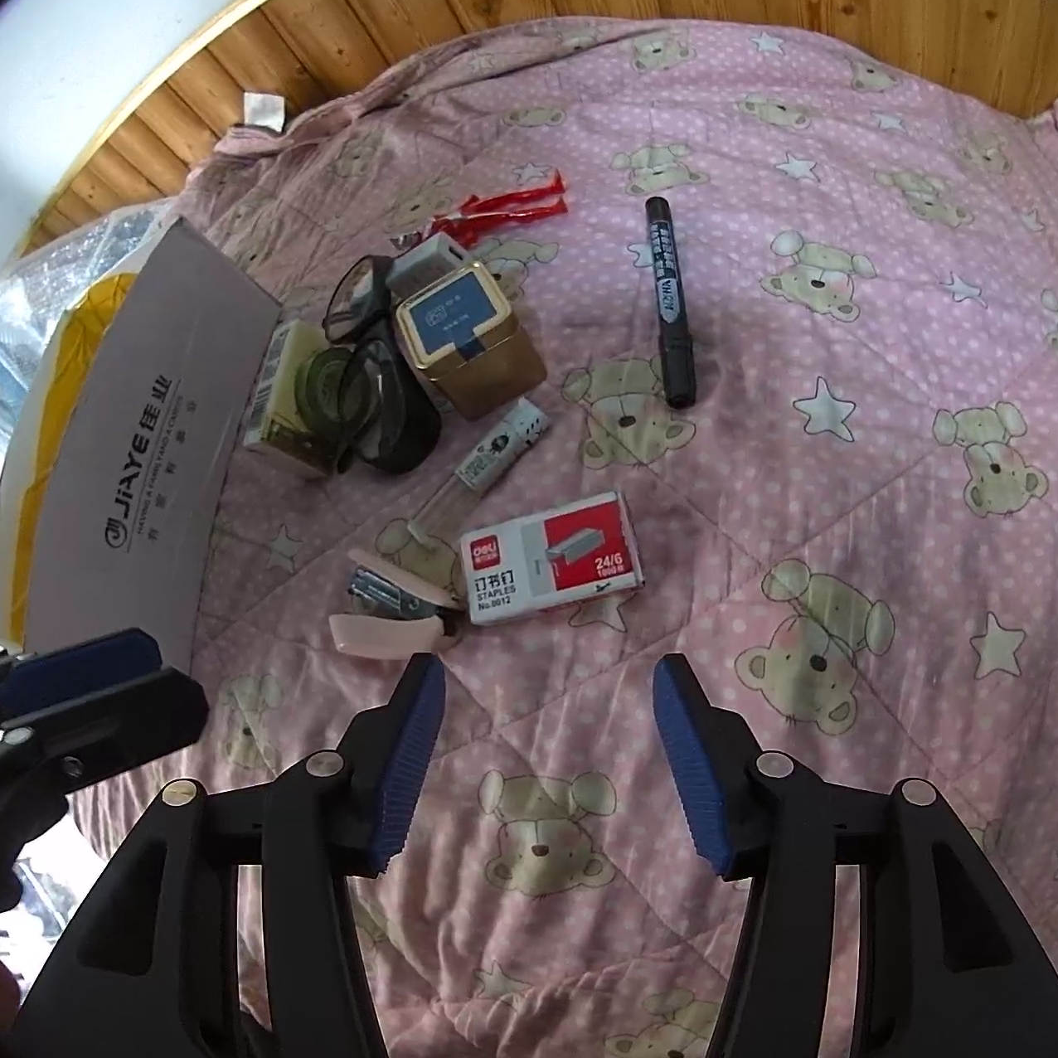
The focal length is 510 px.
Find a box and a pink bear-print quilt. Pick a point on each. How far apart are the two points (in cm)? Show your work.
Box: at (571, 554), depth: about 19.4 cm
Pink bear-print quilt: at (925, 509), depth: about 16.7 cm
Difference across the image: about 14.7 cm
Depth difference = 19.4 - 16.7 = 2.7 cm
Straight-line distance = sqrt(difference across the image^2 + depth difference^2) = sqrt(14.7^2 + 2.7^2) = 14.9 cm
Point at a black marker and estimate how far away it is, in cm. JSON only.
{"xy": [677, 344], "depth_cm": 21.1}
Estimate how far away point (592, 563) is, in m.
0.191
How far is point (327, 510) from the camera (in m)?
0.258
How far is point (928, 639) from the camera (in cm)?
15.5
